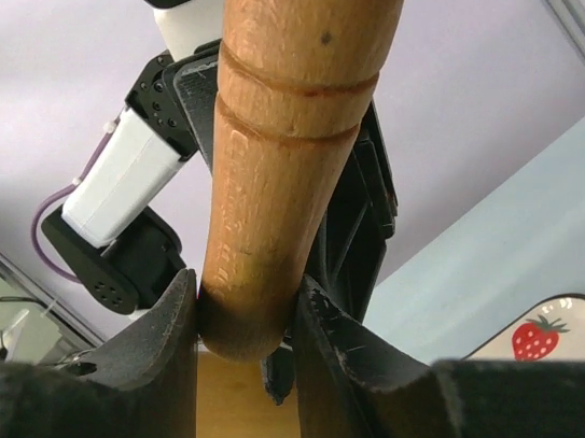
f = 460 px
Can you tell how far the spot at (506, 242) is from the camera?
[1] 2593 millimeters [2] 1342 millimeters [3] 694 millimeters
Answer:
[3]
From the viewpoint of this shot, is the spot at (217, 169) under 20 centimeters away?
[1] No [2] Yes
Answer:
[2]
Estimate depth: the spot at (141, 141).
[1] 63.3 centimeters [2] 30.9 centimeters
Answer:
[2]
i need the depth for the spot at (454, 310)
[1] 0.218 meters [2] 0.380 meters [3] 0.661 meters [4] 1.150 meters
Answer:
[3]
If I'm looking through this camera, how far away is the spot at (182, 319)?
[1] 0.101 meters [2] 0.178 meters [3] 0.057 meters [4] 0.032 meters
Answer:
[1]
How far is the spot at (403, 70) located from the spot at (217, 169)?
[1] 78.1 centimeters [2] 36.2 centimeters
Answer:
[1]
